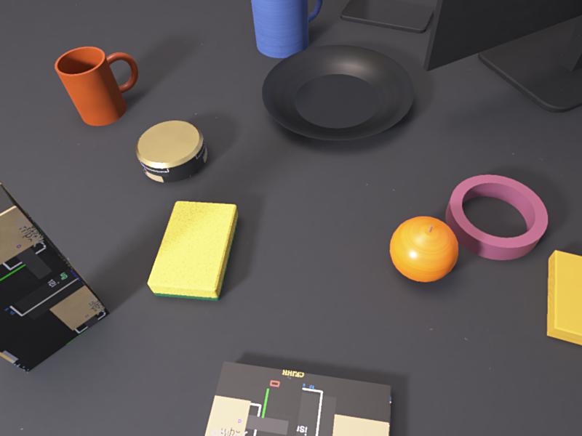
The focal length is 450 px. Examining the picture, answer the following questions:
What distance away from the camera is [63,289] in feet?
1.308

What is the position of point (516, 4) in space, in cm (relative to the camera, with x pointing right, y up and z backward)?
(26.7, 25.3, -53.1)

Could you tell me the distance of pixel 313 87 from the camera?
0.663 meters

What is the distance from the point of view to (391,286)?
0.465 m

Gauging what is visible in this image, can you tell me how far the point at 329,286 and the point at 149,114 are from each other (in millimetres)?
379

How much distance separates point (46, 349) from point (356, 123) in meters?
0.449

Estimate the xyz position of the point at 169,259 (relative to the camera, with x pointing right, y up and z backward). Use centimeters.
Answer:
(-12.7, -4.3, -47.0)

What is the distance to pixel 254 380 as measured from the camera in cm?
40.2

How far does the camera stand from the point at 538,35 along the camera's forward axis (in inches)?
27.62

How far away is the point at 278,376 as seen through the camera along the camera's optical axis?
40.3 cm

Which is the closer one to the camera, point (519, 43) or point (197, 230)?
point (197, 230)

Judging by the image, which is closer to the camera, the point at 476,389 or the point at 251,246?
the point at 476,389

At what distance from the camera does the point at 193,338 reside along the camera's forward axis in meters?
0.442

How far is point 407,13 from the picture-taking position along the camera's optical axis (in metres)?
0.764

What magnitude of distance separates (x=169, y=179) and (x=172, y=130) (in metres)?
0.067

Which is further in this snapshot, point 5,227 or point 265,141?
point 265,141

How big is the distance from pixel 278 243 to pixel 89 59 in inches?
15.20
